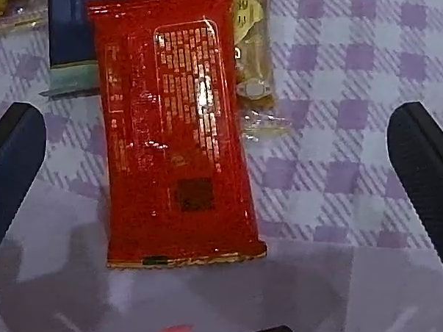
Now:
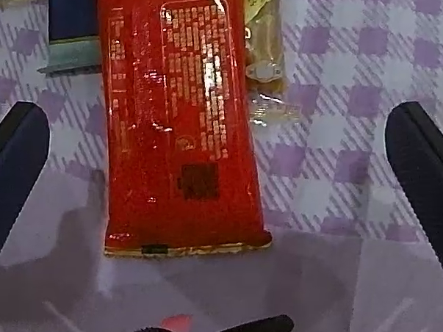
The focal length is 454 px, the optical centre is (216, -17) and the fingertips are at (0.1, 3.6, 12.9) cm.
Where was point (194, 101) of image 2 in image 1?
[187, 119]
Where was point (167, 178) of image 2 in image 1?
[164, 192]
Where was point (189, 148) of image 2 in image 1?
[184, 163]
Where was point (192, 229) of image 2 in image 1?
[189, 241]
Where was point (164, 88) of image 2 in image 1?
[159, 107]
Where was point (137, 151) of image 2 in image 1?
[135, 168]
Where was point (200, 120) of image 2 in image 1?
[194, 137]
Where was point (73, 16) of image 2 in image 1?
[72, 42]
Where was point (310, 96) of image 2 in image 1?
[300, 111]
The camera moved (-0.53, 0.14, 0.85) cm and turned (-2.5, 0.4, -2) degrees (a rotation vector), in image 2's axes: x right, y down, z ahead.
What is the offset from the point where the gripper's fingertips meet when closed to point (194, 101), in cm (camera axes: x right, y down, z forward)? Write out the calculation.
In image 1: (187, 119)
Lens distortion: too large to triangulate
Depth ≈ 13.9 cm
Right of the camera = (x - centre x) * depth / focal length = (194 - 216) * 13.9 / 454 = -0.7 cm
Down from the camera = (y - centre y) * depth / focal length = (101 - (-17)) * 13.9 / 454 = 3.6 cm
Offset = (right, down, depth) - fingertips = (-0.7, 3.6, 13.9) - (0.1, 3.6, 12.9) = (-0.8, 0.0, 1.0) cm
If I closed now, would that point be between the fingertips? maybe
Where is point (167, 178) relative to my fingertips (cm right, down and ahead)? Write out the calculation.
In image 1: (164, 192)
Lens distortion: too large to triangulate
Depth ≈ 13.4 cm
Right of the camera ≈ -1.6 cm
Down from the camera ≈ 6.2 cm
Offset = (right, down, depth) - fingertips = (-1.6, 6.2, 13.4) - (0.1, 3.6, 12.9) = (-1.7, 2.6, 0.5) cm
If I closed now, would that point be between the fingertips? no
